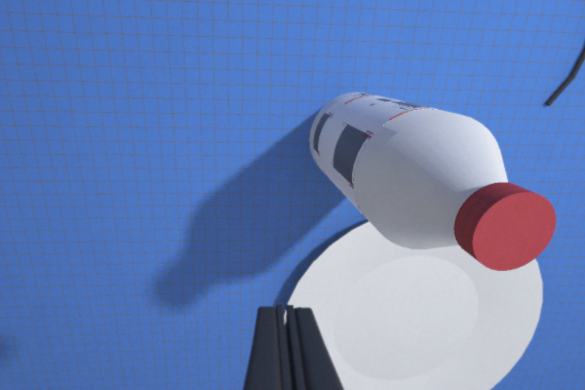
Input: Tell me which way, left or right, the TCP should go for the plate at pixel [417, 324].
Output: right
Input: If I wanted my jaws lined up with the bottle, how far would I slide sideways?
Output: 6.3cm to the right
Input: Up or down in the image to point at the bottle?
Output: up
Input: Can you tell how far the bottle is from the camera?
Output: 17.1cm
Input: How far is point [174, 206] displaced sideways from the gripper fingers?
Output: 7.5cm to the left
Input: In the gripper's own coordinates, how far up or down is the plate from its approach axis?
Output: 16.8cm down
